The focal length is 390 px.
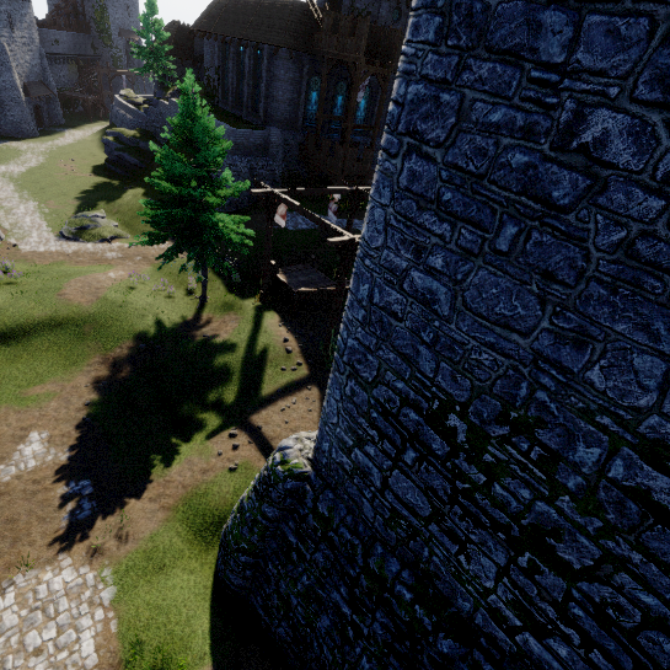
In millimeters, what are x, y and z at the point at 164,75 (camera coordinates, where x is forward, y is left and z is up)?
(49675, 21407, 32512)

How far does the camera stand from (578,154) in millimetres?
3466

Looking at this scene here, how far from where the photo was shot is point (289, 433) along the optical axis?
16.0m

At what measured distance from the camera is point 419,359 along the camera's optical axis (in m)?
5.48

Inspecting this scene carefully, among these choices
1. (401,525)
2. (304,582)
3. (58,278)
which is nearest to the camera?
(401,525)

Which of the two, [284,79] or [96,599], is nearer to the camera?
[96,599]

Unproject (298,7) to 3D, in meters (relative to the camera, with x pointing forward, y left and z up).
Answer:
(31.33, 2.90, 25.88)

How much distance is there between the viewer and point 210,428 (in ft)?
52.6

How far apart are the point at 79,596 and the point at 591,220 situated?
13713mm

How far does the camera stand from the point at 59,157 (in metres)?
42.9

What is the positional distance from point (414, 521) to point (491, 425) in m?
2.57

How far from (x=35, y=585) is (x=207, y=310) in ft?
47.9

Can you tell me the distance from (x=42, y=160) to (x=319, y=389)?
42835 mm

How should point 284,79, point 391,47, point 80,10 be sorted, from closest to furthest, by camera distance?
1. point 391,47
2. point 284,79
3. point 80,10

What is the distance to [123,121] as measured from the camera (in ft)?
162

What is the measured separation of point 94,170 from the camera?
41.6 metres

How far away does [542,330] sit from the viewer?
407 cm

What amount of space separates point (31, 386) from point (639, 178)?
20.7 metres

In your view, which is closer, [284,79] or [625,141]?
[625,141]

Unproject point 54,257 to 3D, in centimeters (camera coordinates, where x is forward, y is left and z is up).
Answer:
(2568, 1818, 501)

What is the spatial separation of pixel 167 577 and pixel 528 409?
11.4 metres

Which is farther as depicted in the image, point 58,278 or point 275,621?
point 58,278

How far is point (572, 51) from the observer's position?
3325 mm
